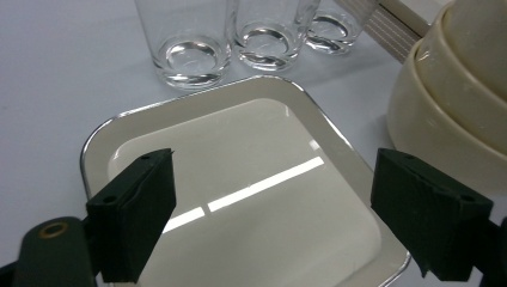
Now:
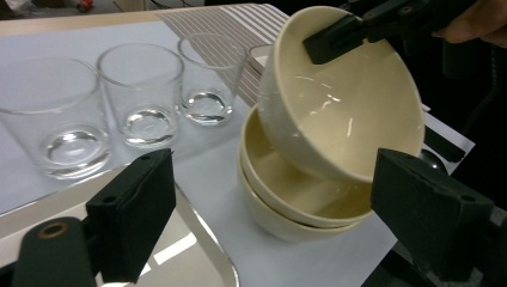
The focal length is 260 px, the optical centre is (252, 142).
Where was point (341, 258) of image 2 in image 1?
out of view
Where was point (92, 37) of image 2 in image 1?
out of view
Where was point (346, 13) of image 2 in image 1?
moved
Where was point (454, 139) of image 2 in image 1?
out of view
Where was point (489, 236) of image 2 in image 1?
on the gripper
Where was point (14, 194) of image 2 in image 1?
[136, 96]
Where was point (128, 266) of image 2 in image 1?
on the gripper
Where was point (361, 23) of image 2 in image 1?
moved
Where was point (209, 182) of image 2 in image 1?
[339, 113]
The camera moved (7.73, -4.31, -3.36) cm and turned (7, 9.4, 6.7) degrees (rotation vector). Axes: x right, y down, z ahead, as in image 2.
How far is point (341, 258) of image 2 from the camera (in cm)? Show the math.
Match in image 1: out of view, so can't triangulate
Depth by eye ≈ 23.4 cm
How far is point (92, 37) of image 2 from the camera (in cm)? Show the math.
Match in image 1: out of view, so can't triangulate
Depth by eye ≈ 39.2 cm
